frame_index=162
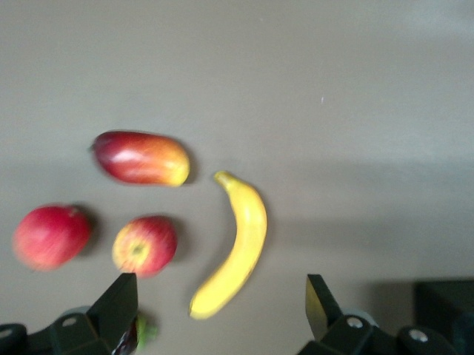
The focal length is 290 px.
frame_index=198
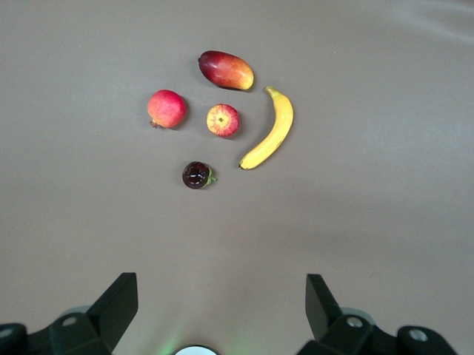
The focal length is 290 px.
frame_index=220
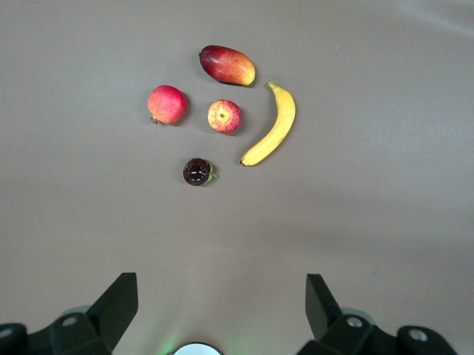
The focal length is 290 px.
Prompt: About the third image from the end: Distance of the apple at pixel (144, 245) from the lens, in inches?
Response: About 12.9 inches from the camera.

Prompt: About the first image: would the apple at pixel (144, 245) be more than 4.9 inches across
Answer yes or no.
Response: no

